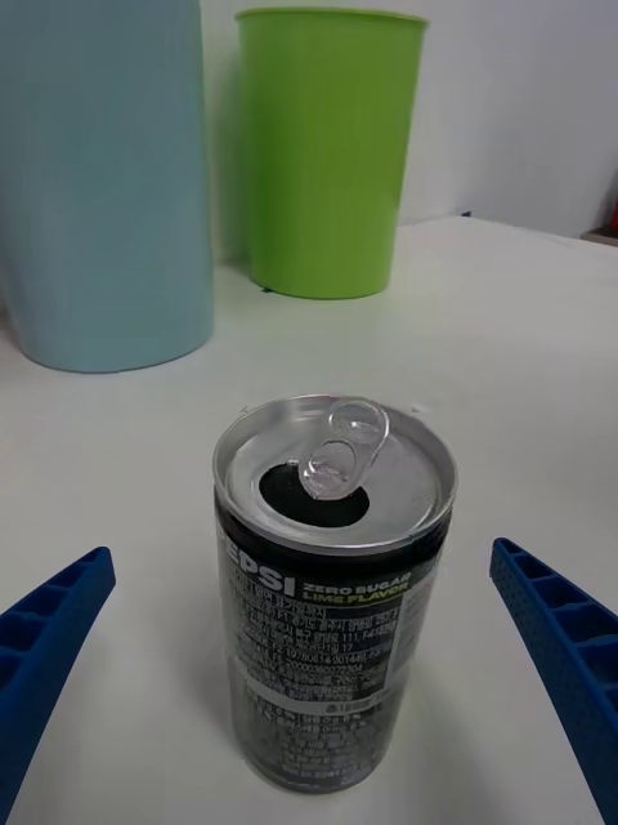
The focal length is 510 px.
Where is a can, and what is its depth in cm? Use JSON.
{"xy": [328, 545], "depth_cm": 9.2}
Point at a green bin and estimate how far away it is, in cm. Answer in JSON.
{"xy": [327, 119], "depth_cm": 40.6}
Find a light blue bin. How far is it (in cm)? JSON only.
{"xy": [103, 208], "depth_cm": 30.0}
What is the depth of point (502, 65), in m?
0.743
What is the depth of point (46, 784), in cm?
14.5
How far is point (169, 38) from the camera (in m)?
0.277
